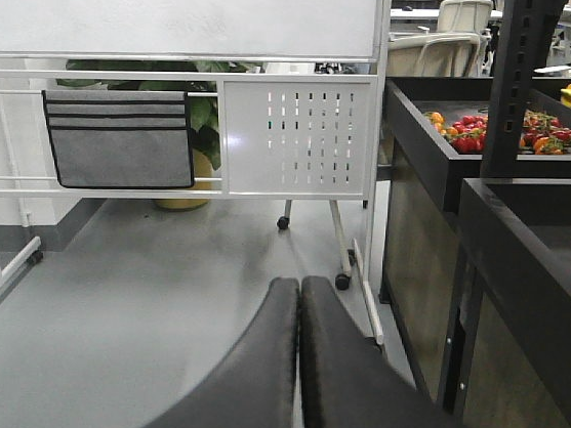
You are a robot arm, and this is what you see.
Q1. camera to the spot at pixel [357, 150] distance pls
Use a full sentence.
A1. From the lens, the spot at pixel [357, 150] is about 1.498 meters away.

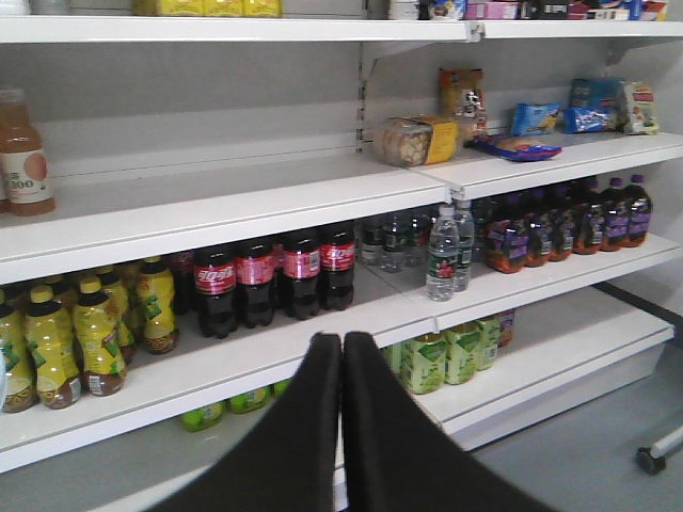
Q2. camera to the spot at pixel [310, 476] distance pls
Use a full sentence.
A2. From the lens, the spot at pixel [310, 476] is about 0.065 meters away.

